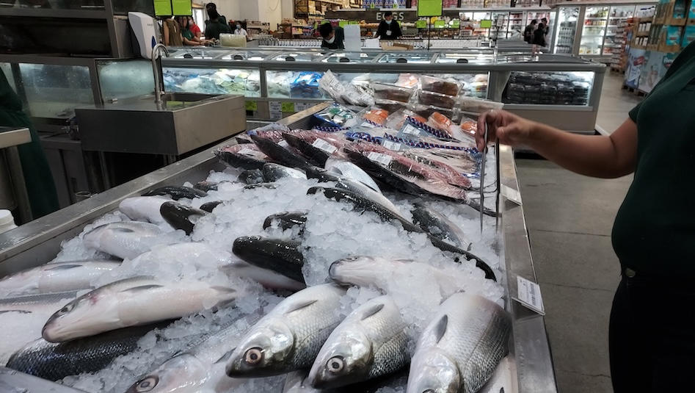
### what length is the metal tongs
0.8 feet

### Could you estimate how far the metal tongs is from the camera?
4.0 feet

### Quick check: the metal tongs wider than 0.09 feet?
Yes

